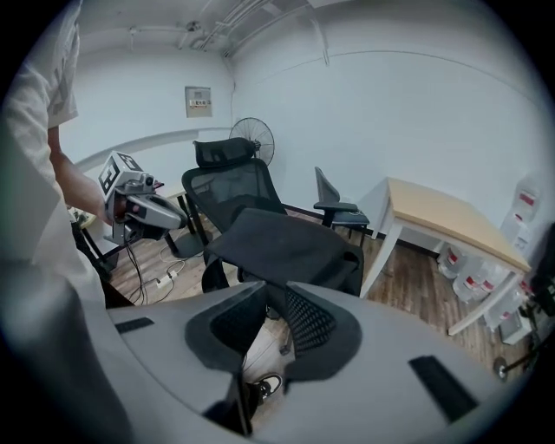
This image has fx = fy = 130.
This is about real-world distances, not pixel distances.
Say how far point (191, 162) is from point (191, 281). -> 1.95 m.
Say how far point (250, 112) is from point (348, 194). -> 2.08 m.
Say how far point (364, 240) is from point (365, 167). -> 0.85 m.
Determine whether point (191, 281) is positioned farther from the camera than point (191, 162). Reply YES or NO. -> NO.
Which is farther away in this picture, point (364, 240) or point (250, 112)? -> Point (250, 112).
